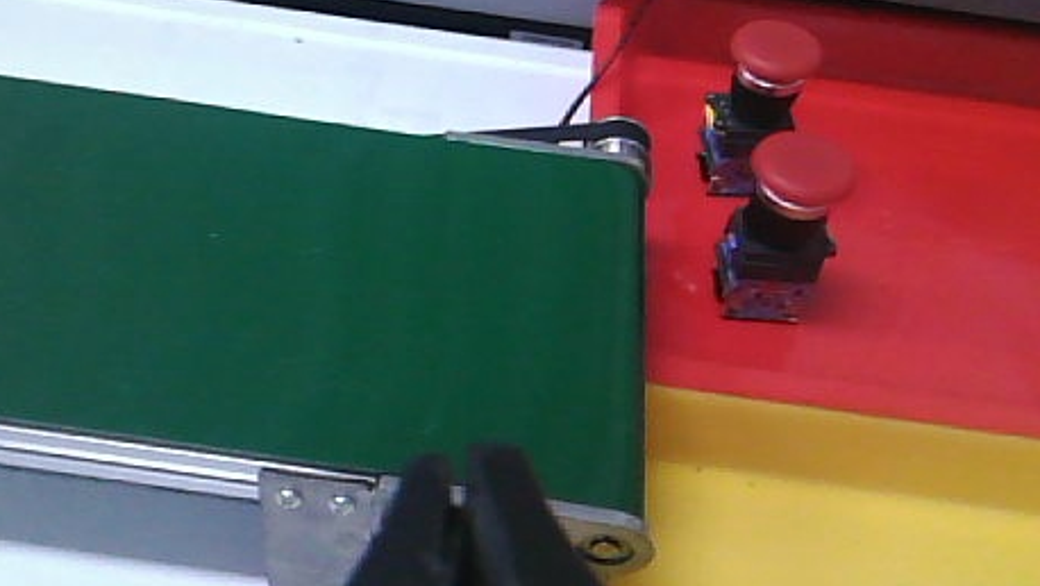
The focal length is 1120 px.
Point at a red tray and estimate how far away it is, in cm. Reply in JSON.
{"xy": [1002, 294], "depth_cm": 48.1}
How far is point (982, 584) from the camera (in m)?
0.384
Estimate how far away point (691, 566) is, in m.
0.381
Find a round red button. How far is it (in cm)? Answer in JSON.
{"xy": [802, 169], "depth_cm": 41.4}
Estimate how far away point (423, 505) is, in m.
0.101
